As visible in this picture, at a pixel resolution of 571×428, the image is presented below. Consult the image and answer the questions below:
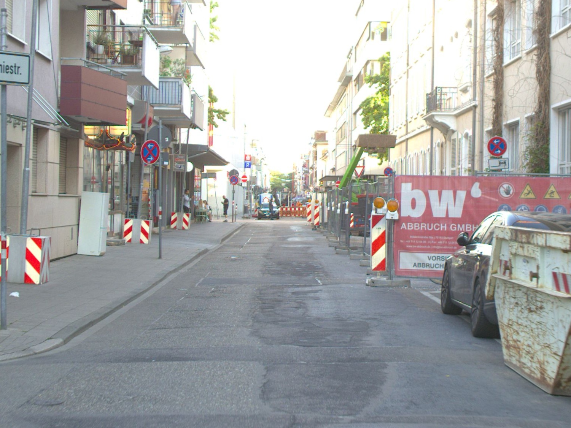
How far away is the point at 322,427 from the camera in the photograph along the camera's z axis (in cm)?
845

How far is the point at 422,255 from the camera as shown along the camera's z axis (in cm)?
2293

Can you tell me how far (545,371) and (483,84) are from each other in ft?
120

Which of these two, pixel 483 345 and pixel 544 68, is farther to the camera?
pixel 544 68

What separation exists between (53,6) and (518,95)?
707 inches

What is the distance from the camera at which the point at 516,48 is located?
133 ft

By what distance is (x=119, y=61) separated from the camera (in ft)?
106

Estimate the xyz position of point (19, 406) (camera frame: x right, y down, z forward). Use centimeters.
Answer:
(-189, 136, 924)

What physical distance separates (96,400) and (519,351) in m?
3.99

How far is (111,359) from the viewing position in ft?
40.1

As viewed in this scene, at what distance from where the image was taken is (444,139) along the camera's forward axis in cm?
5784

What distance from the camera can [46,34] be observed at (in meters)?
21.6

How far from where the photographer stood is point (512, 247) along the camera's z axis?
12.0 m

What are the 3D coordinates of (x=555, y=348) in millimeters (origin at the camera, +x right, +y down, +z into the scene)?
(2126, 1053, 10253)

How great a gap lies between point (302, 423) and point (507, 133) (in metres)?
33.1

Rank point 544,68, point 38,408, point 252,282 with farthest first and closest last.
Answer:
point 544,68 > point 252,282 > point 38,408

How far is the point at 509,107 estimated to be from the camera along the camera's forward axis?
1599 inches

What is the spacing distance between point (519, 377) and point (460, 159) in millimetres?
41458

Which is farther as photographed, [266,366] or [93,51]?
[93,51]

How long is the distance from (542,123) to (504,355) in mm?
24621

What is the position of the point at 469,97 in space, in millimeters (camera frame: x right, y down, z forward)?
(7001, -4424, 49643)

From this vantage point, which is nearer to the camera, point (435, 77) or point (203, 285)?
point (203, 285)

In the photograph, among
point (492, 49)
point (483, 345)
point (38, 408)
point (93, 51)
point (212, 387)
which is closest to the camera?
point (38, 408)
